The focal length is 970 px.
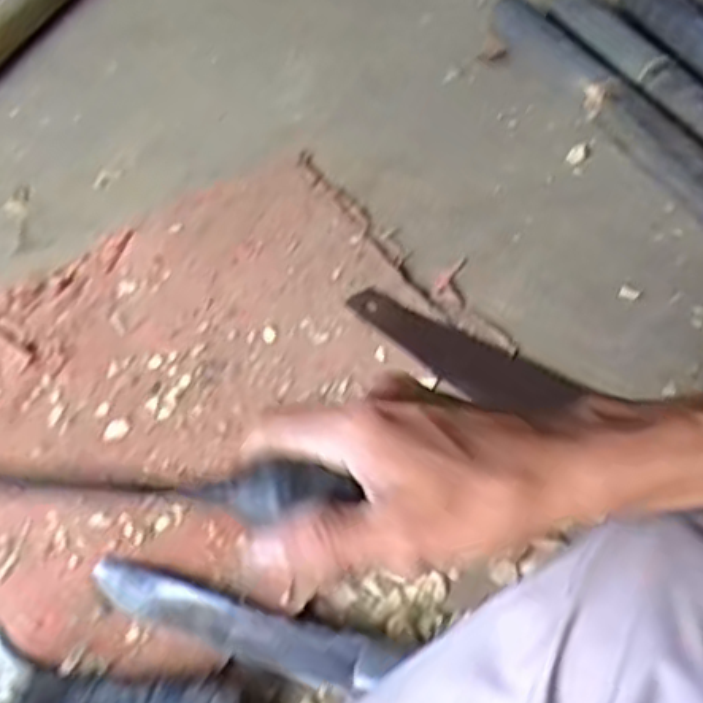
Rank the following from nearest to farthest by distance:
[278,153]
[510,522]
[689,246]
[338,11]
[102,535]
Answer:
[510,522]
[102,535]
[689,246]
[278,153]
[338,11]

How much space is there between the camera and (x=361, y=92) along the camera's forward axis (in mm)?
1090

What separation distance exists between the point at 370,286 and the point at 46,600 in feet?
1.151

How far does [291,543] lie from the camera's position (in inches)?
13.57

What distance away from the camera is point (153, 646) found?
26.90 inches

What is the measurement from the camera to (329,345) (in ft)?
2.719

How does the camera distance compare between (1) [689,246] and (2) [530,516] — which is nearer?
(2) [530,516]

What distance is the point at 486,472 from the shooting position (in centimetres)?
32.9

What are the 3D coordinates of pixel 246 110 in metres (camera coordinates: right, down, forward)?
(-0.115, -0.271, 1.096)

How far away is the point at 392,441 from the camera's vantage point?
0.337m

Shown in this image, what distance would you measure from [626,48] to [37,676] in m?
0.773

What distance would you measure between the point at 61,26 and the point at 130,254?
1.595ft

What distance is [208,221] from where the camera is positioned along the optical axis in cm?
95.3

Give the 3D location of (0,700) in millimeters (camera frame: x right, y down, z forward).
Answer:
(-218, 219, 670)

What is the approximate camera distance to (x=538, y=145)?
95.2 cm

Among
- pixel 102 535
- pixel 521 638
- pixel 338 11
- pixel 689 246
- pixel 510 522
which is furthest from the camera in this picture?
pixel 338 11

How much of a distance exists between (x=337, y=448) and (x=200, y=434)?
0.455 m

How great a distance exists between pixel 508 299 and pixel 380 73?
40.5 centimetres

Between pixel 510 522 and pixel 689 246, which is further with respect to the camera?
pixel 689 246

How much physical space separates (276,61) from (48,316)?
1.423ft

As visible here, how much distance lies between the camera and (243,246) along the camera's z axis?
924mm

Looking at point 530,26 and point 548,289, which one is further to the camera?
point 530,26

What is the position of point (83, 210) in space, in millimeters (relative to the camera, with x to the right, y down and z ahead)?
(-264, -144, 1013)
